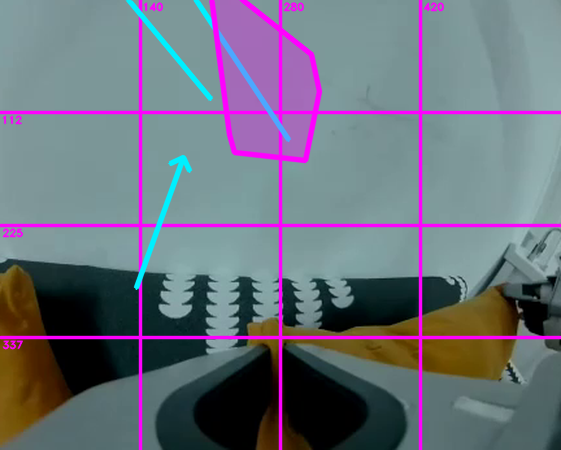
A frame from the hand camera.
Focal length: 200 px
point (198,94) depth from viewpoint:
0.236 m
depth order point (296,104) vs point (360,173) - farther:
point (360,173)
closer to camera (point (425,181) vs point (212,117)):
point (212,117)
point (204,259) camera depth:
0.286 m
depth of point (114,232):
0.250 m
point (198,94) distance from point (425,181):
0.415 m
